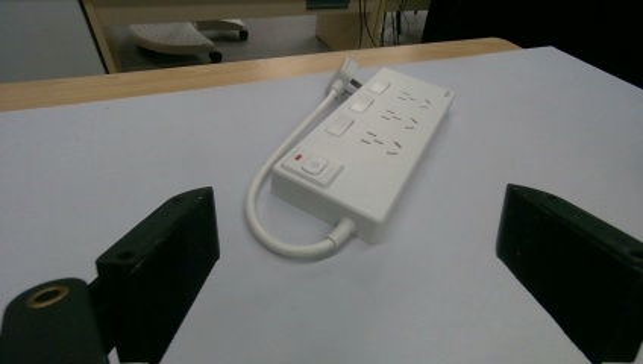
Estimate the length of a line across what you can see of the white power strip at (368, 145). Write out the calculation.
Actual span ~ 8.6 cm
Edge pixels: (322, 121), (413, 170)
Span in the image = sqrt((413 - 322)**2 + (170 - 121)**2) = 103 px
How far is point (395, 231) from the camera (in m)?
0.24
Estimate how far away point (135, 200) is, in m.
0.23
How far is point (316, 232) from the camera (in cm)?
22.6
